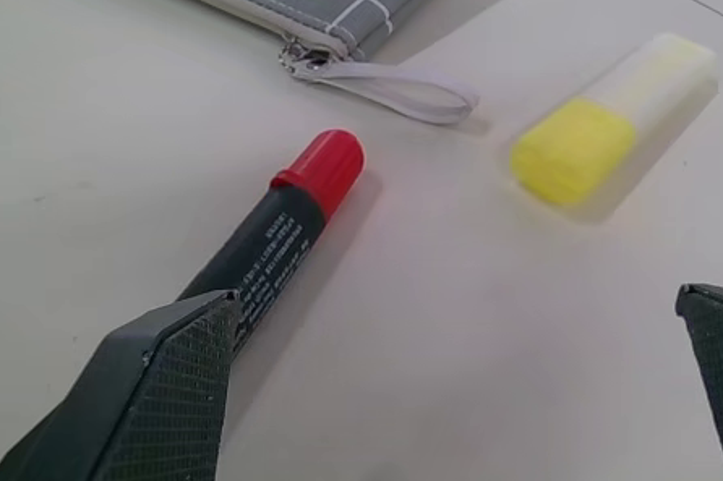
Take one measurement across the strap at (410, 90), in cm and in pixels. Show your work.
Physical span ≈ 5.3 cm
Opposite edges: (321, 61), (470, 111)
Apparent span = √((470 − 321)² + (111 − 61)²) = 157 px
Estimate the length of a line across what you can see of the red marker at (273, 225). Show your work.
Physical span ≈ 1.6 cm
Opposite edges: (254, 210), (307, 253)
Apparent span = √((307 − 254)² + (253 − 210)²) = 68 px
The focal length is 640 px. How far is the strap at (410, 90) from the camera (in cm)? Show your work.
Depth = focal length × physical span / apparent span = 640 × 5.3 / 157 = 21.6 cm
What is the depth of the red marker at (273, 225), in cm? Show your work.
Depth = focal length × physical span / apparent span = 640 × 1.6 / 68 = 15.1 cm
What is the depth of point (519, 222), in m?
0.19
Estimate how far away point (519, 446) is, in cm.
14.0
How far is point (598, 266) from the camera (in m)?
0.18
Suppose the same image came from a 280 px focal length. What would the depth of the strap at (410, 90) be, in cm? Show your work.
Depth = focal length × physical span / apparent span = 280 × 5.3 / 157 = 9.5 cm
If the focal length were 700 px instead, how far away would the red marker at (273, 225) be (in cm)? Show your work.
Depth = focal length × physical span / apparent span = 700 × 1.6 / 68 = 16.5 cm
